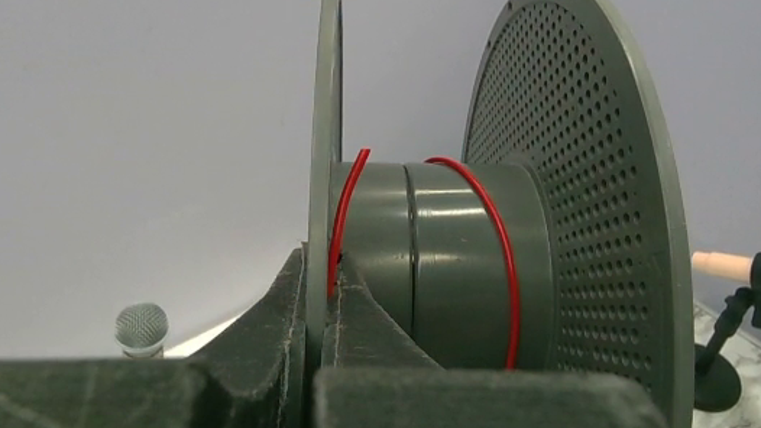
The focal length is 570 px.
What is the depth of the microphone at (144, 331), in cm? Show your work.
Real size ≈ 4.6 cm
Edges: (116, 331), (167, 331)
Size in pixels = 167 - 116 = 51 px
Distance = focal length × real size / size in pixels = 570 × 4.6 / 51 = 51.4 cm
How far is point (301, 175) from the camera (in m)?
0.879
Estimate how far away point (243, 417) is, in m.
0.045
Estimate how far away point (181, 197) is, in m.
0.778
